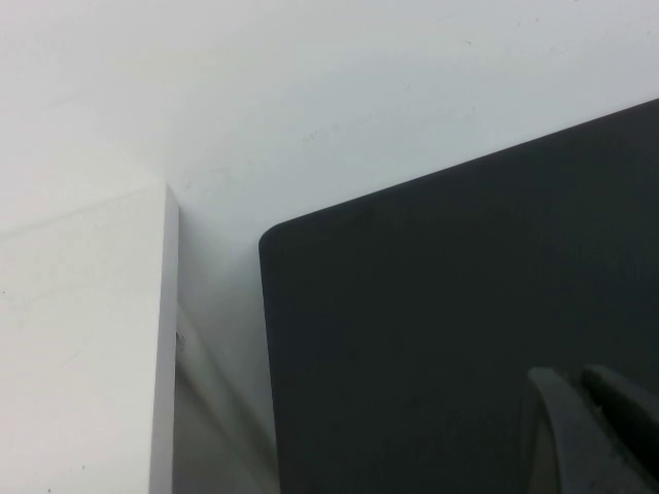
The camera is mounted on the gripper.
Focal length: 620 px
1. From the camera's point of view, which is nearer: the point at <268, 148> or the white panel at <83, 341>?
Comparing the point at <268, 148> with the white panel at <83, 341>, the nearer to the camera is the white panel at <83, 341>.
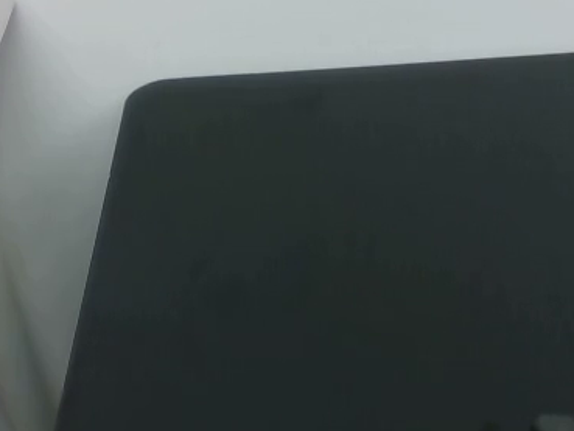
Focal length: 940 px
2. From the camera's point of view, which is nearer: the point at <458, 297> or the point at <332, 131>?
Comparing the point at <458, 297> with the point at <332, 131>, the nearer to the camera is the point at <458, 297>.
